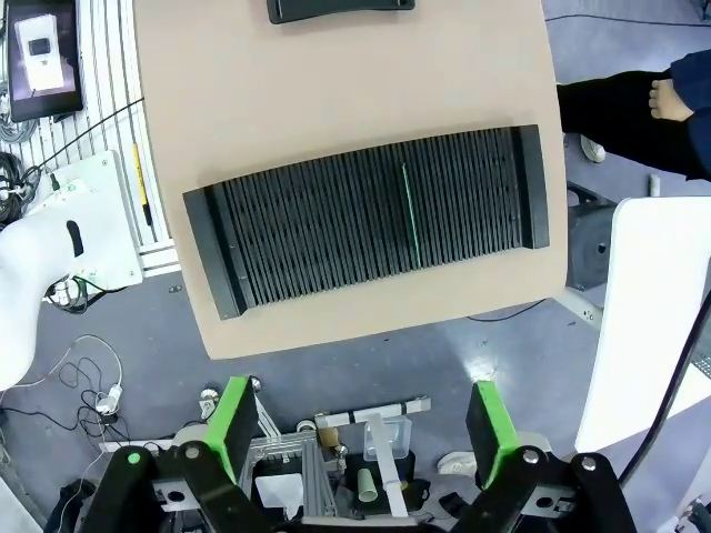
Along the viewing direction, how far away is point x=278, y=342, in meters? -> ~0.59 m.
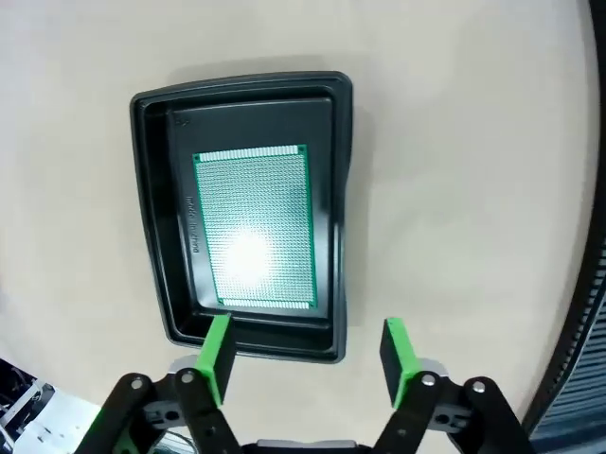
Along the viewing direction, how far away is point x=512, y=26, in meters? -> ~0.15 m.
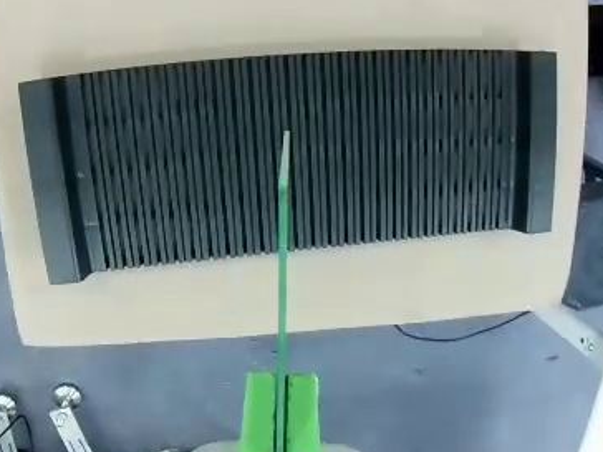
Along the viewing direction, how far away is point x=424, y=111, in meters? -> ~0.54 m.
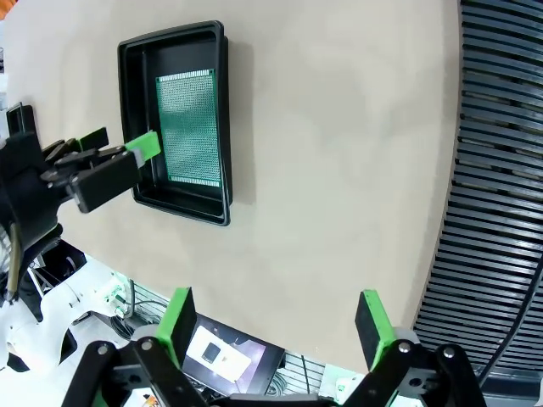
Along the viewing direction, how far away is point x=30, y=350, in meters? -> ~0.52 m.
